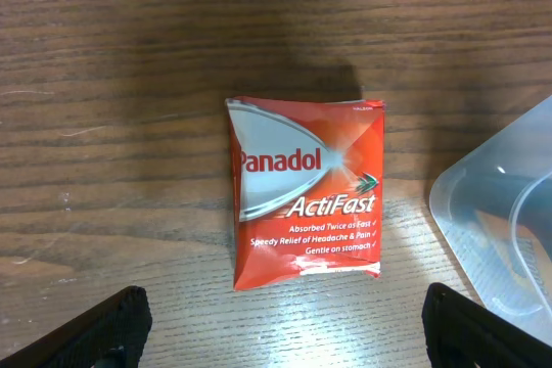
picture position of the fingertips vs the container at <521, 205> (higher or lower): lower
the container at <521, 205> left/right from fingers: 14 centimetres to the right
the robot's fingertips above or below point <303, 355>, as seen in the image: above
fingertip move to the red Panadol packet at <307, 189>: 1 centimetre to the right; 1 centimetre up; 5 centimetres forward
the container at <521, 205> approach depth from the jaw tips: 10 centimetres
